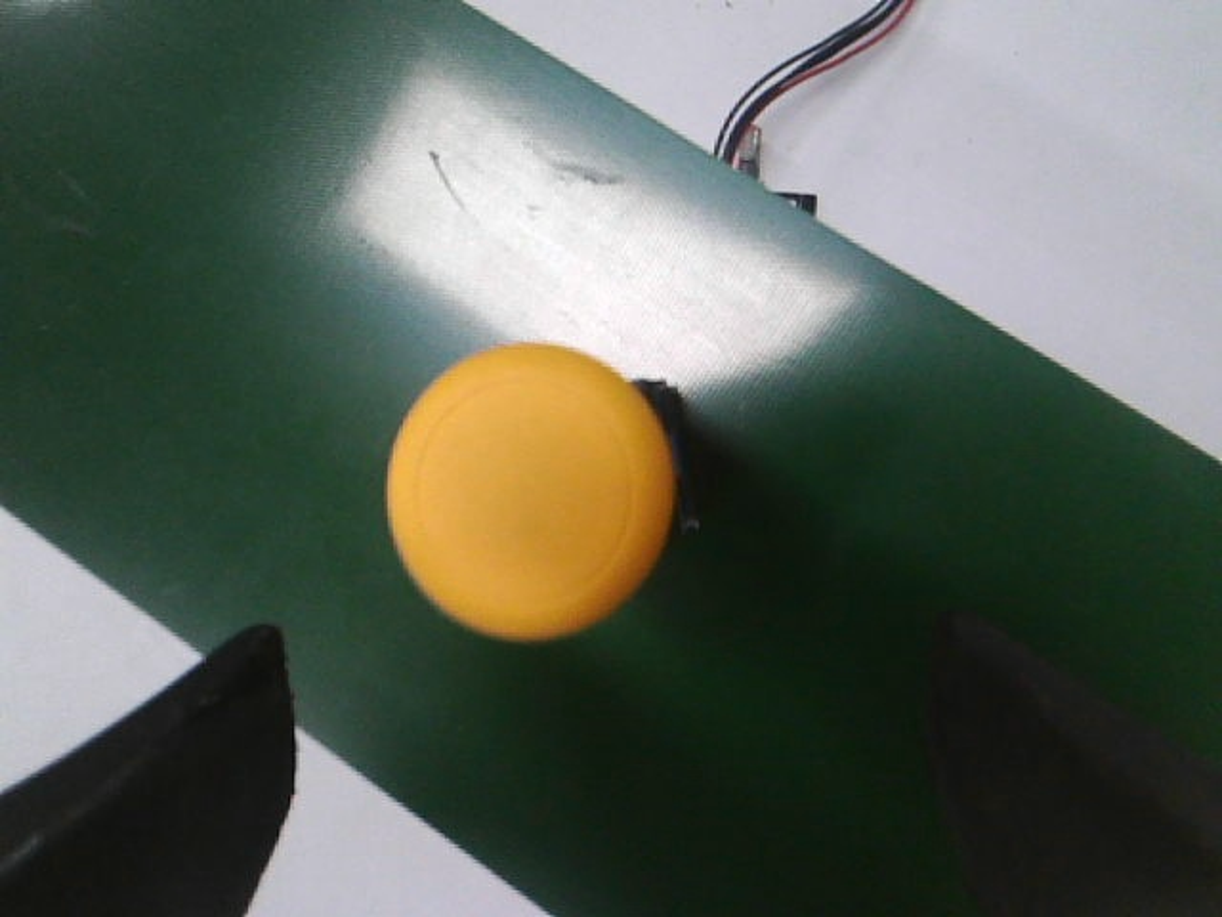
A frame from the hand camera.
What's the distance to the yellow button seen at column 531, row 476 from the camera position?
10.4 cm
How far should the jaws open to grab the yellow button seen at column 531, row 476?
3.3 cm
